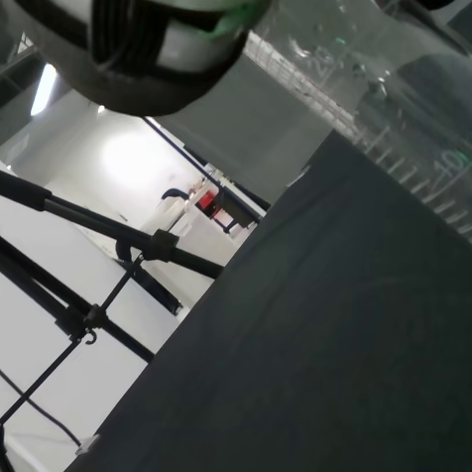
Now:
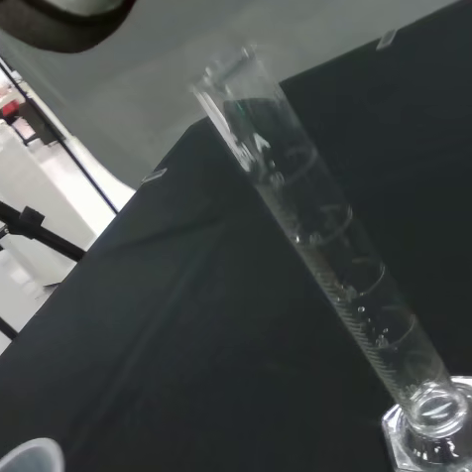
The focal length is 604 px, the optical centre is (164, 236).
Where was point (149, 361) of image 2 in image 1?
[253, 336]
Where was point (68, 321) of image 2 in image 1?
[195, 331]
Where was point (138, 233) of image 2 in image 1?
[272, 230]
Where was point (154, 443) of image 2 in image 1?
[239, 418]
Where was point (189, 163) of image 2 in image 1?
[331, 150]
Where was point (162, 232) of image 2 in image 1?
[293, 218]
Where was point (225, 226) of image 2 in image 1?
[355, 180]
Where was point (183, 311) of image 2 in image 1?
[297, 275]
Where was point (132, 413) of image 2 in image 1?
[226, 393]
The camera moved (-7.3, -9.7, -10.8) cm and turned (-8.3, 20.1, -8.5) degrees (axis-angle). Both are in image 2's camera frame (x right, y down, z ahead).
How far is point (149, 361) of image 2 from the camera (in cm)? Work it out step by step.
In image 1: (253, 336)
Lens distortion: small
Corrected for the turn = (253, 336) rotated by (8.3, -20.1, 8.5) degrees = (30, 244)
Disparity in x = 30 - 149 = -119 px
Pixels from centre = 30 - 164 = -134 px
Depth = (focal length × move right - pixels from centre × move ahead) / disparity = (604 × (-7.3) - (-134) × (-10.8)) / (-119) = (-4409.2 - 1447.2) / (-119) = -5856.4 / (-119) = 49.2 cm
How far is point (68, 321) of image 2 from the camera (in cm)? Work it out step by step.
In image 1: (195, 331)
Lens distortion: small
Corrected for the turn = (195, 331) rotated by (8.3, -20.1, 8.5) degrees = (-30, 232)
Disparity in x = -30 - 68 = -98 px
Pixels from centre = -30 - 164 = -194 px
Depth = (focal length × move right - pixels from centre × move ahead) / disparity = (604 × (-7.3) - (-194) × (-10.8)) / (-98) = (-4409.2 - 2095.2) / (-98) = -6504.4 / (-98) = 66.4 cm
